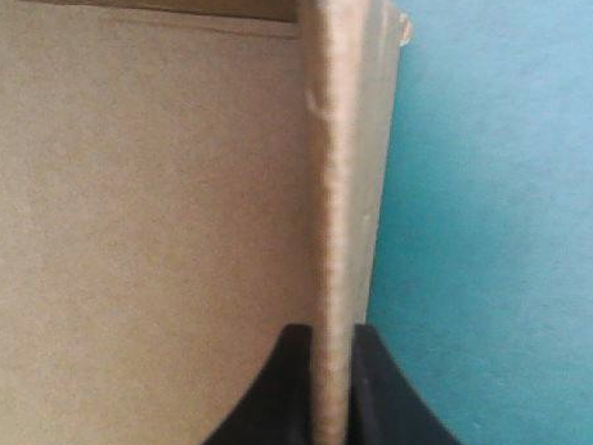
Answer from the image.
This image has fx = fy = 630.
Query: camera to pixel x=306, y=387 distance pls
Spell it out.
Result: Nine centimetres.
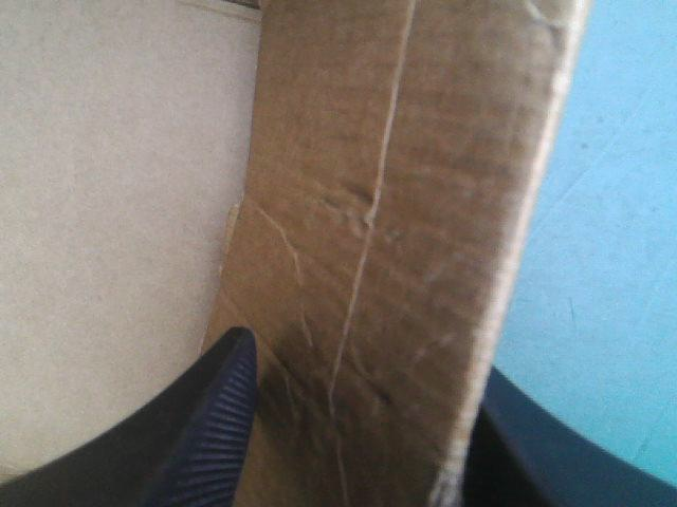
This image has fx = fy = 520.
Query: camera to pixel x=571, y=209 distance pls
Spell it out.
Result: Seventeen centimetres.
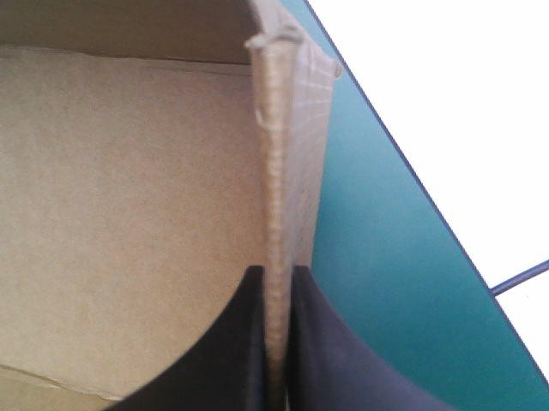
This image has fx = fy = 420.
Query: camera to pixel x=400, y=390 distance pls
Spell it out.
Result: Seven centimetres.
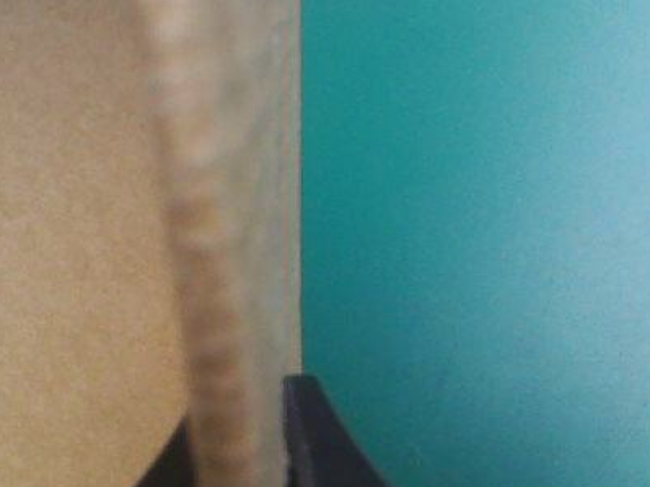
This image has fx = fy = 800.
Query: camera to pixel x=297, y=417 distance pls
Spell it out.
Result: Ten centimetres.
